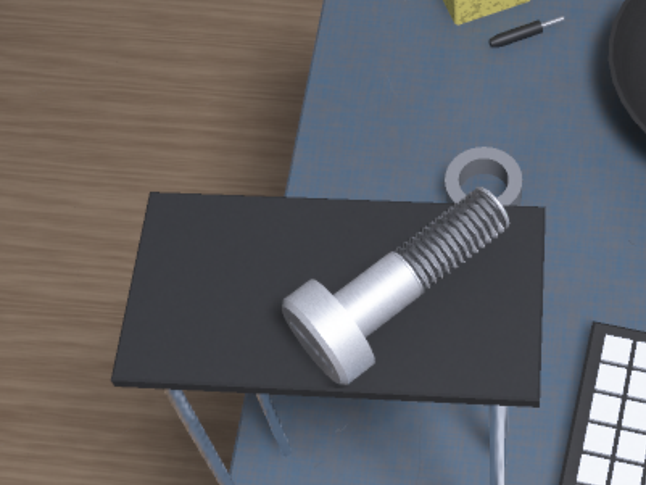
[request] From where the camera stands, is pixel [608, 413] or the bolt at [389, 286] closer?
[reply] bolt at [389, 286]
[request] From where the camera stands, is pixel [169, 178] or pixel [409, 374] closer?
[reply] pixel [409, 374]
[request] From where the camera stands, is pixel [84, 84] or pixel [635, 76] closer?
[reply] pixel [635, 76]
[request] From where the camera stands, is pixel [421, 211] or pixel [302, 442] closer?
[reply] pixel [421, 211]
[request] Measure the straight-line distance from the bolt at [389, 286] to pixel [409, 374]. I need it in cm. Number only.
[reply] 3.6
